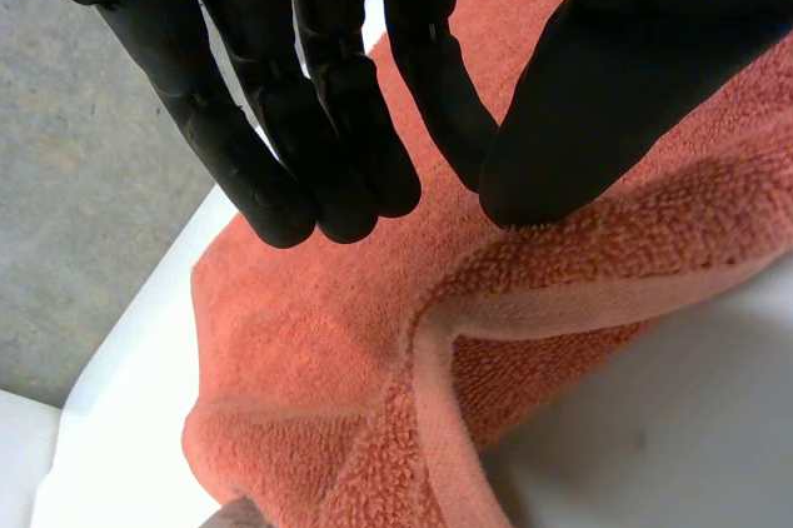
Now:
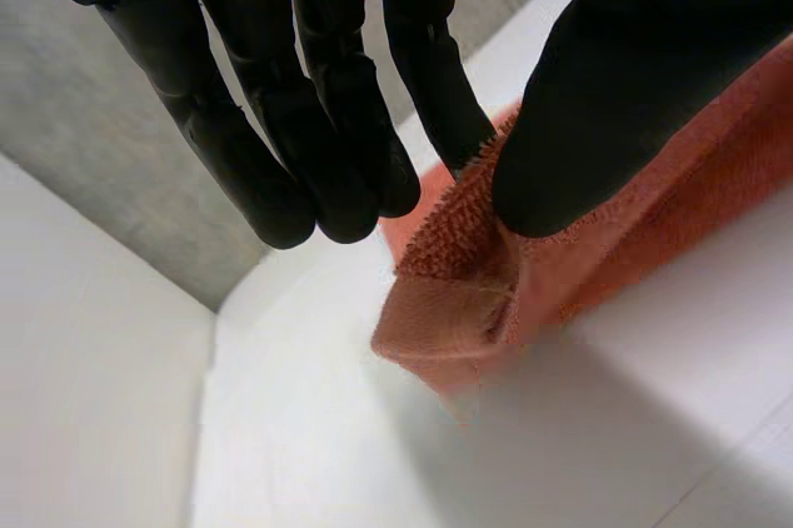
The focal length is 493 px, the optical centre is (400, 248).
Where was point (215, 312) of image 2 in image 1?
[60, 407]
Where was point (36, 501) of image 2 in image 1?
out of view
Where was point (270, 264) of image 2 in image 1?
[110, 342]
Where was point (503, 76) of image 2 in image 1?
hidden
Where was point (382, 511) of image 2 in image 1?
out of view
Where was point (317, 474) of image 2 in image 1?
out of view
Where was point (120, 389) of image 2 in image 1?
out of view
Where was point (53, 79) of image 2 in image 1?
out of view
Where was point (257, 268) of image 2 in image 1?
[99, 348]
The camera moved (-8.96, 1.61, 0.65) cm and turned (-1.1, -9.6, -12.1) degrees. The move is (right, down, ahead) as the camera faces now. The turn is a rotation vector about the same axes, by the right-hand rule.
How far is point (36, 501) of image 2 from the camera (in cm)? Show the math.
Same point in image 1: out of view, so can't triangulate
Depth by eye ≈ 27.2 cm
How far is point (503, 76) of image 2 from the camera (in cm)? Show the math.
Same point in image 1: hidden, so can't triangulate
Depth by eye ≈ 52.7 cm
